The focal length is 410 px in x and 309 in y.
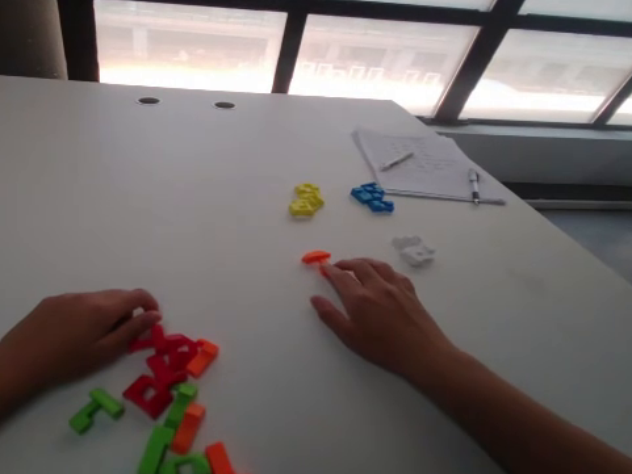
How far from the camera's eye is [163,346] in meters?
0.42

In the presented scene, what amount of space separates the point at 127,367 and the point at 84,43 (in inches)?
59.81

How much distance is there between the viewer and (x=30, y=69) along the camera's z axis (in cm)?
126.9

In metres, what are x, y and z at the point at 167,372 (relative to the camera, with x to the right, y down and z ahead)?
(-0.135, 0.157, 0.401)

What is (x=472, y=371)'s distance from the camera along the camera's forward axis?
44.6 centimetres

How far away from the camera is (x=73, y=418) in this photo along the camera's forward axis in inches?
13.97

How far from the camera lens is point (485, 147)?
1895 millimetres

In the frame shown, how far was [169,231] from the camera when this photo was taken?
1.989 feet

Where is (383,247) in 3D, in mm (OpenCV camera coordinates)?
(89, 14, 626)

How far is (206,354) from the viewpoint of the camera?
425mm

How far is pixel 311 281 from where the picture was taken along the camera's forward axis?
0.54m

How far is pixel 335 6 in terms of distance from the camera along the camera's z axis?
1.32m

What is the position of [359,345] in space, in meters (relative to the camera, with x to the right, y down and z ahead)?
(0.036, 0.133, 0.470)
